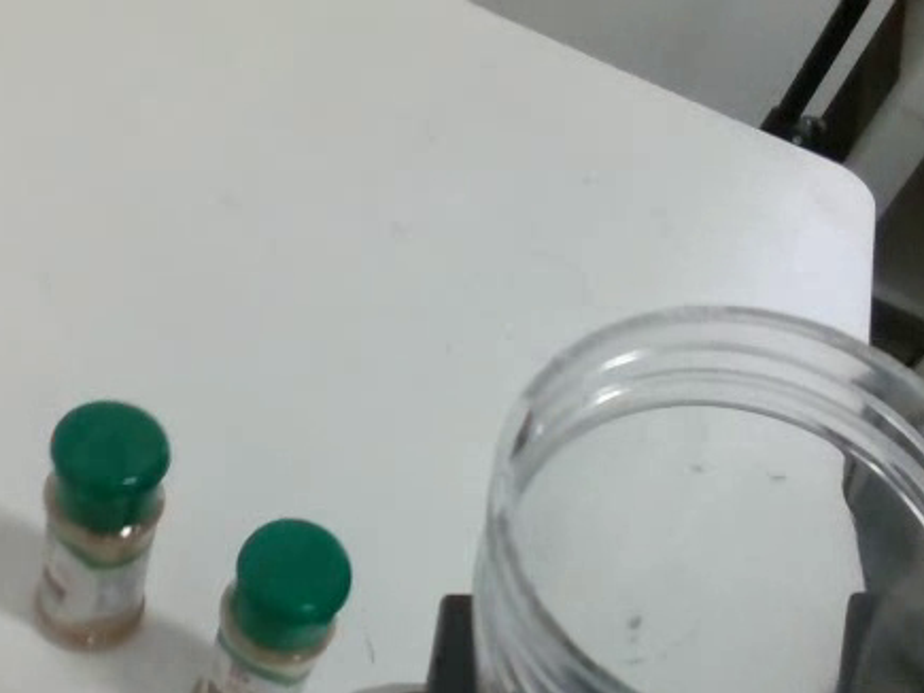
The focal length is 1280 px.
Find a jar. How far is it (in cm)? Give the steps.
Pixel: (111, 451)
Opposite edges: (47, 517), (154, 532)
Size in pixels = √((154 − 47)² + (532 − 517)²) = 108 px
Real size ≈ 3.4 cm
Depth = focal length × real size / size in pixels = 1280 × 3.4 / 108 = 40.3 cm
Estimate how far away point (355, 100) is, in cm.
70.9
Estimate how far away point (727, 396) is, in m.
0.18
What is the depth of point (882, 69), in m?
1.32
